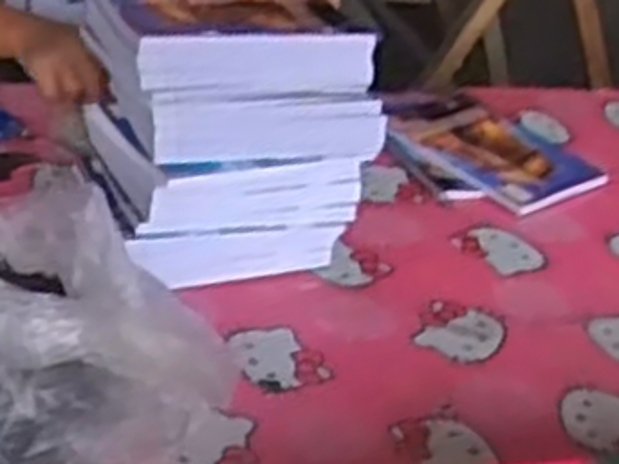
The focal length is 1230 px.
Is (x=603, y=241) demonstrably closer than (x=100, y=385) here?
No

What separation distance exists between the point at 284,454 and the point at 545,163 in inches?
22.91

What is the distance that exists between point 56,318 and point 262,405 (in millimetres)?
254

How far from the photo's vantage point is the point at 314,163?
105.5cm

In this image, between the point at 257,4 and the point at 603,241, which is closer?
the point at 257,4

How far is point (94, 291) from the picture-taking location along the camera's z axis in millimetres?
790

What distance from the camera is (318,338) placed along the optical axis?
3.347 ft

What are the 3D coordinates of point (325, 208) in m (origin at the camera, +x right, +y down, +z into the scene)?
(0.014, -0.020, 1.087)

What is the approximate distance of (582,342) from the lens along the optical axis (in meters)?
1.090

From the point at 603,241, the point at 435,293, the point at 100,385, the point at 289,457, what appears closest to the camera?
the point at 100,385

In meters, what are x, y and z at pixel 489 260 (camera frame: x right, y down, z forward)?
(0.170, 0.028, 1.196)

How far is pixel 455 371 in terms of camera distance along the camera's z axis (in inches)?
40.26

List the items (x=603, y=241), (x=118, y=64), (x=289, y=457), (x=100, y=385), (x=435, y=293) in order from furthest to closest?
1. (x=603, y=241)
2. (x=435, y=293)
3. (x=118, y=64)
4. (x=289, y=457)
5. (x=100, y=385)

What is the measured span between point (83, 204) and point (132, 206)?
0.201m

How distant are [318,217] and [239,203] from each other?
84mm

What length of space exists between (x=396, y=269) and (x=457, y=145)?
0.910 ft

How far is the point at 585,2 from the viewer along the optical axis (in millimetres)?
2800

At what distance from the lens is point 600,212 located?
1313 mm

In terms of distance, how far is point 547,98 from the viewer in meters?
1.565

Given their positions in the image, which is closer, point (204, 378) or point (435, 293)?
point (204, 378)

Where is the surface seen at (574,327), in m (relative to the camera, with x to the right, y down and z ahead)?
(0.232, 0.084, 1.114)

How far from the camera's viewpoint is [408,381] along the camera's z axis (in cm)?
100.1

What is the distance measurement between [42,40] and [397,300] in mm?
452
